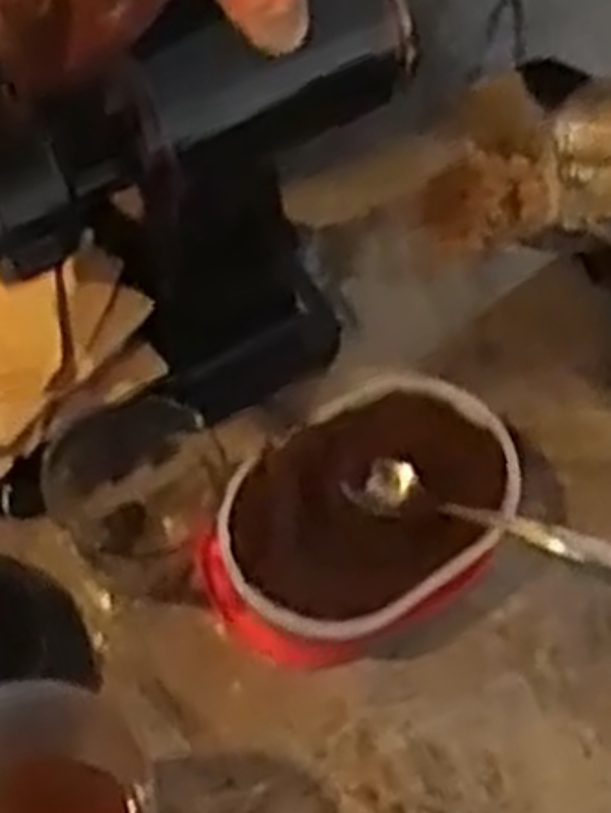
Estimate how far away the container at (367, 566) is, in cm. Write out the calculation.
Endpoints: (479, 398), (244, 639)
Physical size: about 16.0 cm
Apparent size = sqrt((479 - 244)^2 + (639 - 398)^2) = 337 px
Focal length: about 1370 px
Distance = focal length * physical size / apparent size = 1370 * 16.0 / 337 = 65.0 cm
